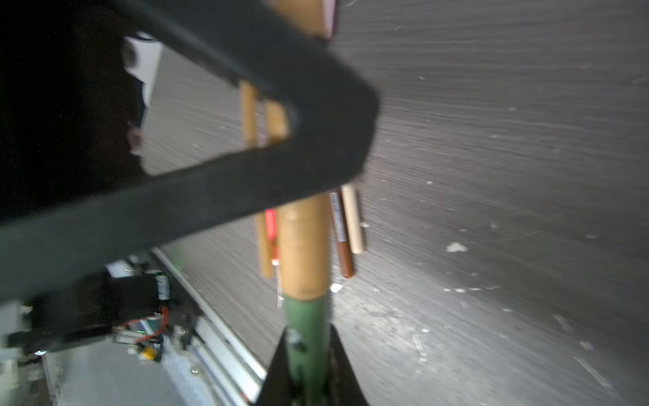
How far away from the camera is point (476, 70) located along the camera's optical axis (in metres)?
0.17

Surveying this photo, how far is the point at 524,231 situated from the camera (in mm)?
147

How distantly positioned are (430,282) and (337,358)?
0.13 metres

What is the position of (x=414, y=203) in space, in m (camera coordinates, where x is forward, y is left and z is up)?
(0.184, -0.084, 0.001)

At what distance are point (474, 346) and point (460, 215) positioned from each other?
84mm

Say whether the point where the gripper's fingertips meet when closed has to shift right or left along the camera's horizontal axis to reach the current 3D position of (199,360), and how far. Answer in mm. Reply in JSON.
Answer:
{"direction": "left", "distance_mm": 148}

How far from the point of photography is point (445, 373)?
0.536 ft

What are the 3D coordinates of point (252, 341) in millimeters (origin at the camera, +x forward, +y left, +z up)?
(264, 67, -148)

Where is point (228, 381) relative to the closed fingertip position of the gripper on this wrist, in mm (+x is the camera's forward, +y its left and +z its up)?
(182, 99, -149)

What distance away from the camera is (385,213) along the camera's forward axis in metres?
0.20

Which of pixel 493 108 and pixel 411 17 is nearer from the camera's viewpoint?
pixel 493 108

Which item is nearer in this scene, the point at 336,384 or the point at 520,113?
the point at 336,384

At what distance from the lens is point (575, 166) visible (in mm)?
138

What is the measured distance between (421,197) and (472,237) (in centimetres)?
4.4

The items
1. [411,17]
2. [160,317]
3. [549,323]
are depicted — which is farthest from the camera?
[160,317]

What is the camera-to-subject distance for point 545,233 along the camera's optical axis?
0.467 feet

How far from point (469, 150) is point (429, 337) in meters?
0.13

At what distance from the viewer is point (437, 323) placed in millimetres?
169

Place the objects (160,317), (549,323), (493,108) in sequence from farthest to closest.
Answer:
(160,317) > (493,108) > (549,323)

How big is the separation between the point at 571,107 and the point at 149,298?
18.73 inches

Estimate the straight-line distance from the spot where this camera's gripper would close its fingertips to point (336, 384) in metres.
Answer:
0.03

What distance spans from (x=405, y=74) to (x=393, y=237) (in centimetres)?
13.2

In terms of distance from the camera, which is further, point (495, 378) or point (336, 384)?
point (495, 378)

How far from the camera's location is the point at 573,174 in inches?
5.44

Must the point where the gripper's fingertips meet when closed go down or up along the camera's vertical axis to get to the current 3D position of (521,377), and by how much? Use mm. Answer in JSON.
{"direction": "down", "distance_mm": 50}

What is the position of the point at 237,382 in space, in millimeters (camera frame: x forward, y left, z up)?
(268, 86, -196)

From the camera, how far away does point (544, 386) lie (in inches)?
5.38
